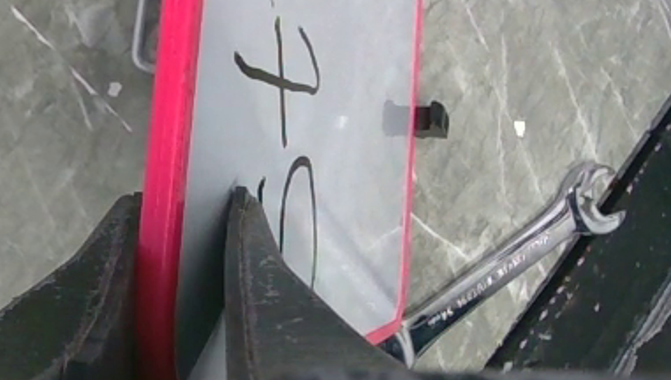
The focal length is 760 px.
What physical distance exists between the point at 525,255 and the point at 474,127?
0.081 meters

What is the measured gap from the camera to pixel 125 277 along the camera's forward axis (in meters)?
0.101

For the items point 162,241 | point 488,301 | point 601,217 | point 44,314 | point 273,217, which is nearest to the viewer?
point 44,314

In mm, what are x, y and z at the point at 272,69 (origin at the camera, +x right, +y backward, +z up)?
(-14, -163, 26)

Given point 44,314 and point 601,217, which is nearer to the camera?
point 44,314

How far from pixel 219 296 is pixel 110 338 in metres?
0.047

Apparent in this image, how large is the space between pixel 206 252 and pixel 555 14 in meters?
0.412

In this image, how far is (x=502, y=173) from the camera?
1.522 feet

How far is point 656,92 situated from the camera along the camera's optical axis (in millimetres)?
527

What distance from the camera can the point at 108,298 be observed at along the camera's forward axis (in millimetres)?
92

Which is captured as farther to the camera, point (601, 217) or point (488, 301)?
point (601, 217)

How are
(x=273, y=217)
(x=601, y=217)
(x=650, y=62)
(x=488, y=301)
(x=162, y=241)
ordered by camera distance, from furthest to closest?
(x=650, y=62) → (x=601, y=217) → (x=488, y=301) → (x=273, y=217) → (x=162, y=241)

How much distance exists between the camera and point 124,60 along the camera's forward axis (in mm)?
356

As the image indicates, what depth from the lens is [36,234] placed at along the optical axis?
33.4 cm

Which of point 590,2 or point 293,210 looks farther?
point 590,2

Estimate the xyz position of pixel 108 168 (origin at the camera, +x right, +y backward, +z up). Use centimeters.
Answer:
(-10.8, -35.1, 1.0)

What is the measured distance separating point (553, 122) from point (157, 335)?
410 mm

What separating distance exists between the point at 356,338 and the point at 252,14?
3.20 inches

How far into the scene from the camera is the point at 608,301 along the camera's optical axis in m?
0.496

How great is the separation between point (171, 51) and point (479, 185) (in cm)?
35.5

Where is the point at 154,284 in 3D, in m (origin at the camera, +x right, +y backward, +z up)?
(-0.027, -0.113, -0.014)

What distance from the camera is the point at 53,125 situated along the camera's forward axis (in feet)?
1.112

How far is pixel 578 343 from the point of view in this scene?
48.3 cm
